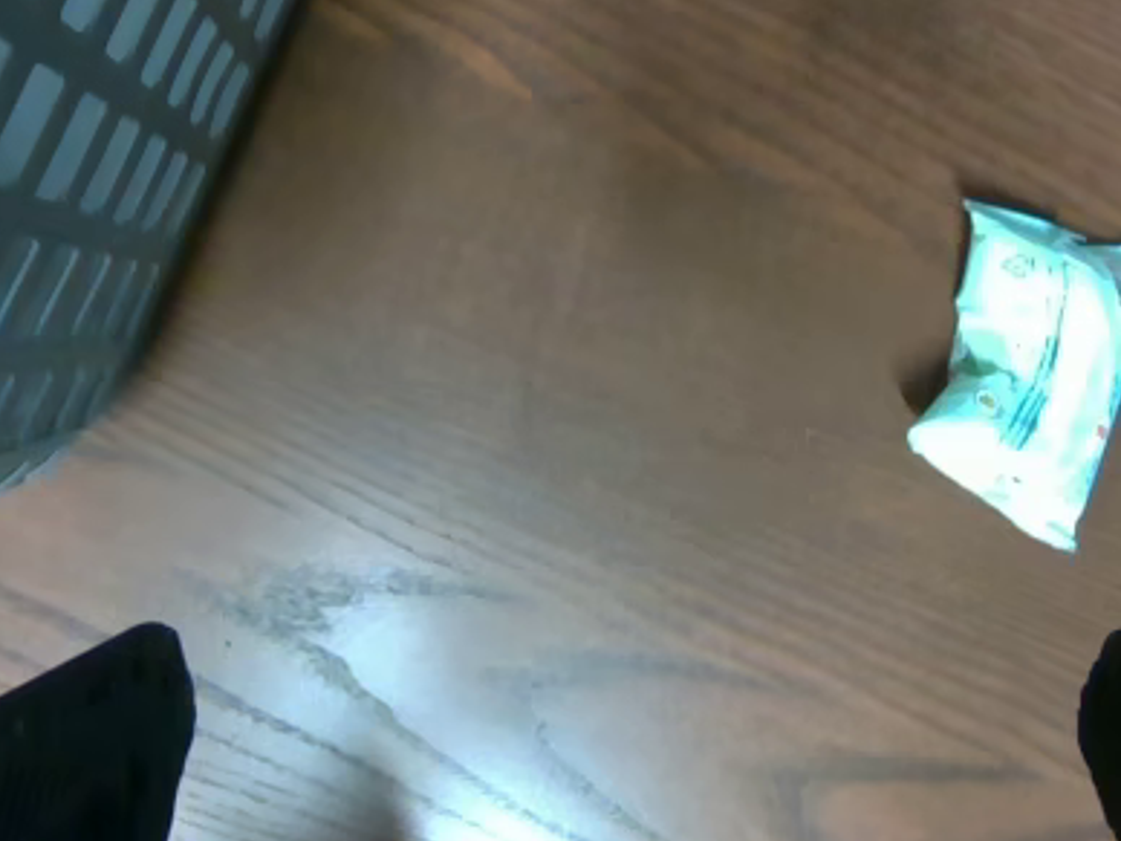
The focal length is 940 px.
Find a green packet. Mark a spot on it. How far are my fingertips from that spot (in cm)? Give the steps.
Where the fingertips would meet: at (621, 680), depth ≈ 9.5 cm
Green packet: at (1012, 432), depth ≈ 34.3 cm
Forward = object depth − fingertip depth = 34.3 − 9.5 = 24.8 cm
Right of the fingertips ≈ 14.1 cm
Down from the fingertips ≈ -0.3 cm
Straight-line distance = √(forward² + right² + down²) = √(24.8² + 14.1² + (-0.3)²) = 28.5 cm
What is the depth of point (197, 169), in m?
0.32
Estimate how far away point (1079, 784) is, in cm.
37.9
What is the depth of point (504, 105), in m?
0.37
